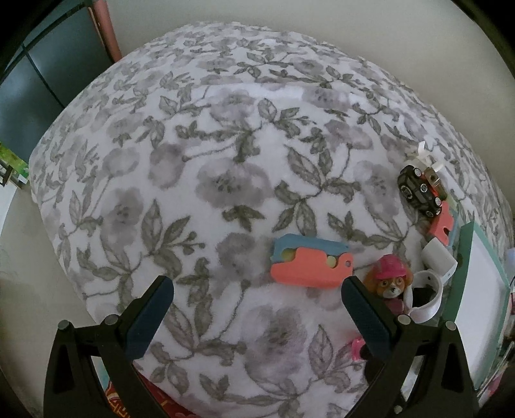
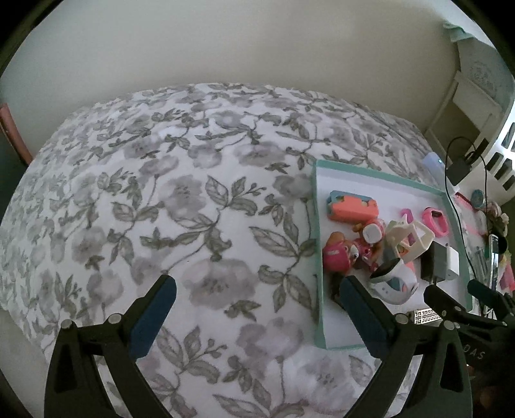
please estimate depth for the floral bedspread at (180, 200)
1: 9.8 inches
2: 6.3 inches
1
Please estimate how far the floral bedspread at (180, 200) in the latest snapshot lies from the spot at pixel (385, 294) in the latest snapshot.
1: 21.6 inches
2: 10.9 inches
2
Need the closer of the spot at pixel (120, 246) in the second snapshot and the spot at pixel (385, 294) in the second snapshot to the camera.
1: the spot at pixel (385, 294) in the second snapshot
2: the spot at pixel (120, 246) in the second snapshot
1
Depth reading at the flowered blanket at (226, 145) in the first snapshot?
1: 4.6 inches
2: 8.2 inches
2
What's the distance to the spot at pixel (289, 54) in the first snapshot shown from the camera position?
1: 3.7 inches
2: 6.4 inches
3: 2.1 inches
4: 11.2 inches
4
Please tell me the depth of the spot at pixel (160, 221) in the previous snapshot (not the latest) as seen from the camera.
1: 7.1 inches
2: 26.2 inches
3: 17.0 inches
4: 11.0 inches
1
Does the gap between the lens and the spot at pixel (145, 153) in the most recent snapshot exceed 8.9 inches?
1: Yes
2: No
1
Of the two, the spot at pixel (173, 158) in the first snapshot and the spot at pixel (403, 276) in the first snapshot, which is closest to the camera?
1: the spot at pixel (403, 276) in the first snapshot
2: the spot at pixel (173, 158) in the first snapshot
1
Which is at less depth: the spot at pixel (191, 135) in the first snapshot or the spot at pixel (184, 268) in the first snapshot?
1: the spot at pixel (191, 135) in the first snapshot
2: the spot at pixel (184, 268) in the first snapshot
2
